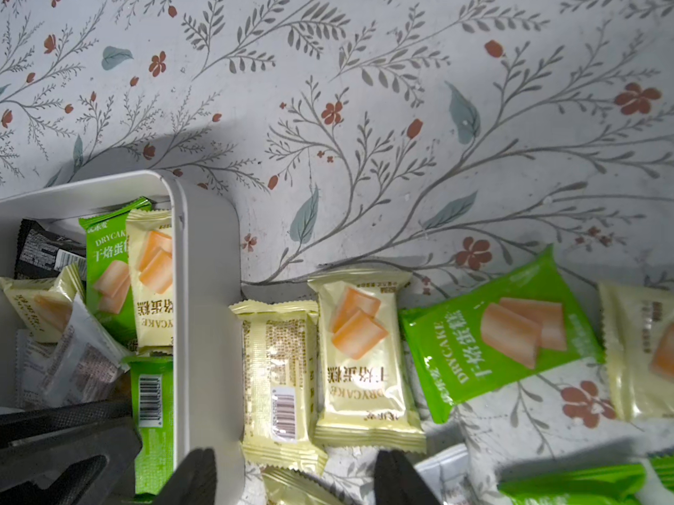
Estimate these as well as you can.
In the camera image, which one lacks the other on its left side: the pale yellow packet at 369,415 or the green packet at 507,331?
The pale yellow packet
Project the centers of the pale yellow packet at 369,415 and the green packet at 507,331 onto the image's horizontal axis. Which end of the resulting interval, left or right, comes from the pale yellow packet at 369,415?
Left
